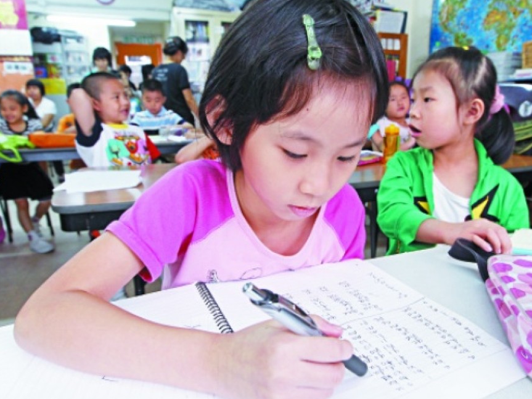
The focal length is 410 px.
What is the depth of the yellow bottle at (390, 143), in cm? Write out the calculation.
Edges: (387, 126), (386, 162)
True span: about 17.0 cm
Apparent span = sqrt((387 - 386)^2 + (162 - 126)^2) = 36 px
Distance from the camera = focal length * true span / apparent span = 410 * 17.0 / 36 = 193.6 cm
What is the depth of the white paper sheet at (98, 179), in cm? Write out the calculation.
Edges: (58, 185), (140, 182)
True span: about 29.4 cm
Apparent span = sqrt((140 - 58)^2 + (185 - 182)^2) = 82 px
Distance from the camera = focal length * true span / apparent span = 410 * 29.4 / 82 = 147.0 cm
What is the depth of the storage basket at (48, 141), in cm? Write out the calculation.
Edges: (29, 140), (74, 140)
True span: about 23.9 cm
Apparent span = 74 - 29 = 45 px
Distance from the camera = focal length * true span / apparent span = 410 * 23.9 / 45 = 217.8 cm
